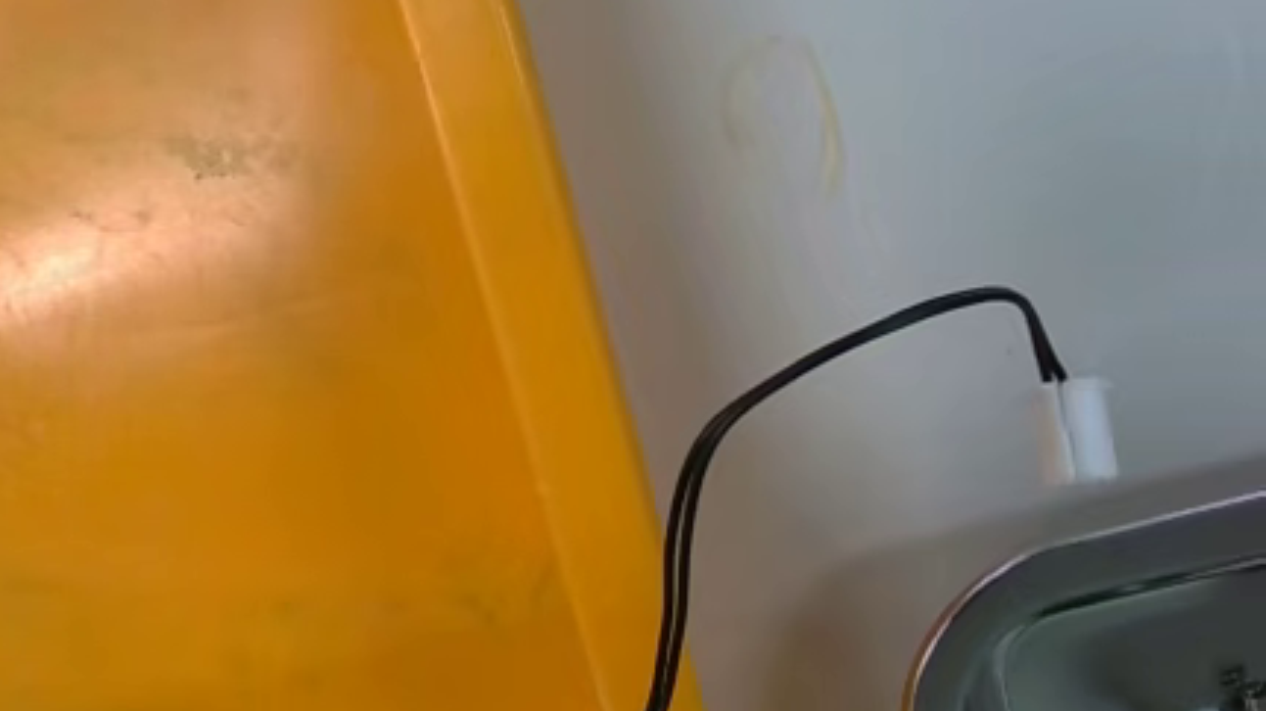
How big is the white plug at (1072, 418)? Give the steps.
Physical size ≈ 2.2 cm
Endpoints: (1067, 379), (1081, 481)
Size in the image = √((1081 - 1067)² + (481 - 379)²) = 103 px
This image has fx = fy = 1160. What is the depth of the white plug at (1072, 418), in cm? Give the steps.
Distance from the camera = focal length × physical size / size in the image = 1160 × 2.2 / 103 = 24.8 cm
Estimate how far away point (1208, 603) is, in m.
0.246
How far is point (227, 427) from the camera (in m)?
0.254
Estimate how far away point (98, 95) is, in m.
0.242
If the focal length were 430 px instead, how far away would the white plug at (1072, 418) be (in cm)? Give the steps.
Distance from the camera = focal length × physical size / size in the image = 430 × 2.2 / 103 = 9.2 cm
